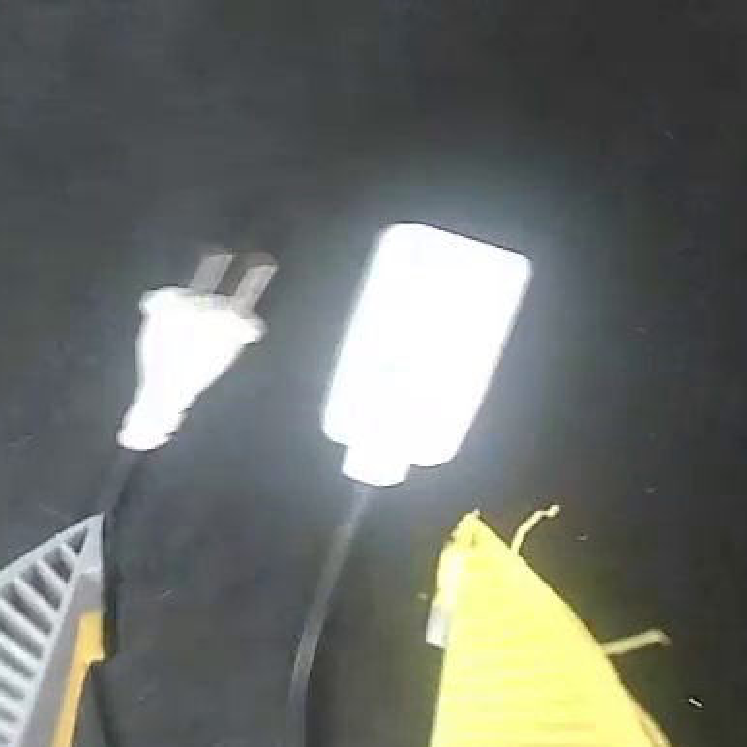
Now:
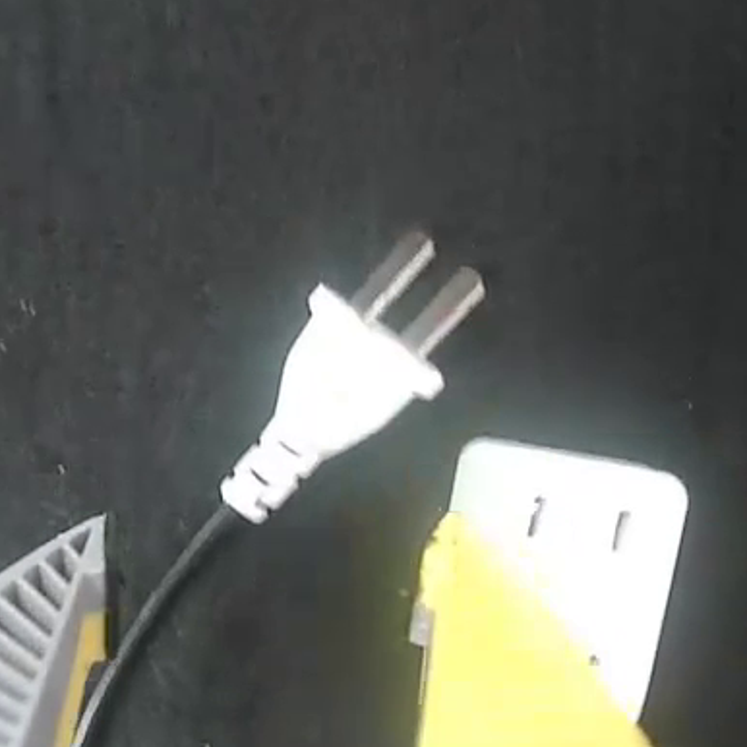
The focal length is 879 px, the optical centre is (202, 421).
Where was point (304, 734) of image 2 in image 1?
[252, 582]
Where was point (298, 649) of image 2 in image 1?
[236, 532]
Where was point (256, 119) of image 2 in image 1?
[119, 179]
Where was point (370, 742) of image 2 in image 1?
[294, 577]
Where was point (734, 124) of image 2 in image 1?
[456, 110]
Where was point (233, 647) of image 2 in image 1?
[194, 541]
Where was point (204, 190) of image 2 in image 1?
[95, 240]
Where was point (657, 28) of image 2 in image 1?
[389, 46]
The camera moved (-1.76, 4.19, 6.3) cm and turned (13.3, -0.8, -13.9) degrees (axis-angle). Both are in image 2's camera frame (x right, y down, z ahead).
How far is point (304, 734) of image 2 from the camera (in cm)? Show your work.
Match in image 1: (252, 582)
Lens distortion: small
With the camera's turn undone = (252, 582) rotated by (-13.3, 0.8, 13.9) degrees = (199, 814)
Disparity in x = 199 - 304 = -105 px
Pixels from centre = 199 - 202 = -3 px
Depth = (focal length · move right - pixels from centre · move ahead) / disparity = (879 · (-1.76) - (-3) · 6.3) / (-105) = (-1547.04 - (-18.9)) / (-105) = -1528.14 / (-105) = 14.6 cm
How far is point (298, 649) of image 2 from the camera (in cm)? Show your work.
Match in image 1: (236, 532)
Lens distortion: small
With the camera's turn undone = (236, 532) rotated by (-13.3, 0.8, 13.9) degrees = (196, 755)
Disparity in y = 755 - 649 = 106 px
Pixels from centre = 755 - 421 = 334 px
Depth = (focal length · move down - pixels from centre · move ahead) / disparity = (879 · 4.19 - 334 · 6.3) / 106 = (3683.01 - 2104.2) / 106 = 1578.81 / 106 = 14.9 cm
